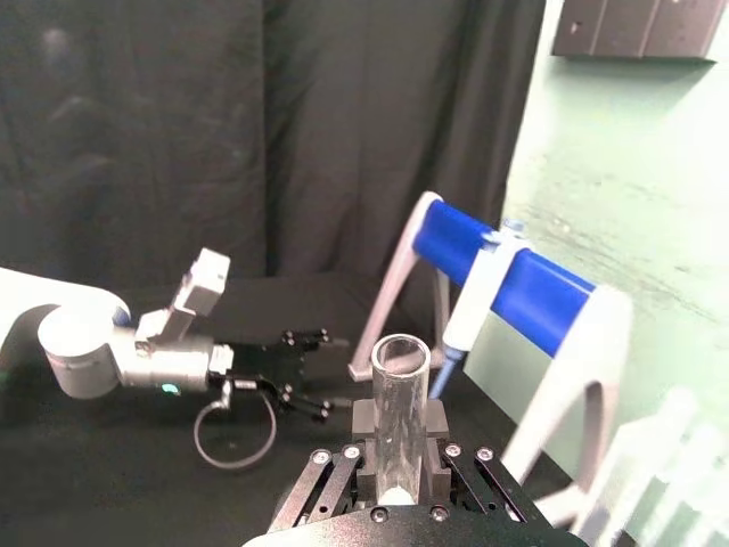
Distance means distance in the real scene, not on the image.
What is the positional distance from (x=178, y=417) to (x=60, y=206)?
42.6 centimetres

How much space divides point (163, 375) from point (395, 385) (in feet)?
1.227

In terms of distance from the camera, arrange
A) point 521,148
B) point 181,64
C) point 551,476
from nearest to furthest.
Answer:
point 551,476
point 181,64
point 521,148

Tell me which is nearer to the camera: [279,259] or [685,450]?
[685,450]

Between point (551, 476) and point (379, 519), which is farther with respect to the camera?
point (551, 476)

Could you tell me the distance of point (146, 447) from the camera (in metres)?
0.494

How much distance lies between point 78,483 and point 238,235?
487mm

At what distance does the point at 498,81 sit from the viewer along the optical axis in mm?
828

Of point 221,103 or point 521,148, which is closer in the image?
point 221,103

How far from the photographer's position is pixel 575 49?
73.2 centimetres

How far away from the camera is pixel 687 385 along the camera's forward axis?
26.57 inches

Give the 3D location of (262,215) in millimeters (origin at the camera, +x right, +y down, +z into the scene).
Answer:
(-188, -109, 837)

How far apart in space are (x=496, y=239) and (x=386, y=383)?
31.4 centimetres

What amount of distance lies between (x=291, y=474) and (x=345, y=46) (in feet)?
2.193

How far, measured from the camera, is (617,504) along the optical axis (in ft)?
1.177

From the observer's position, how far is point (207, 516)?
430 mm

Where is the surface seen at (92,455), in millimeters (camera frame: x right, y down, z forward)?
(-291, 194, 477)

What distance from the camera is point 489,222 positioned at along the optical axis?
0.925 meters

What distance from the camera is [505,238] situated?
1.368 ft

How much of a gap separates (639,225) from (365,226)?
491 millimetres

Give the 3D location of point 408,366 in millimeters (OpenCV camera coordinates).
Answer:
(14, 28, 138)

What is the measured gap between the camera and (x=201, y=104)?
711mm

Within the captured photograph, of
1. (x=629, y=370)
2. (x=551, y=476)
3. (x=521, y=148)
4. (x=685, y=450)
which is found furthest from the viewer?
(x=521, y=148)
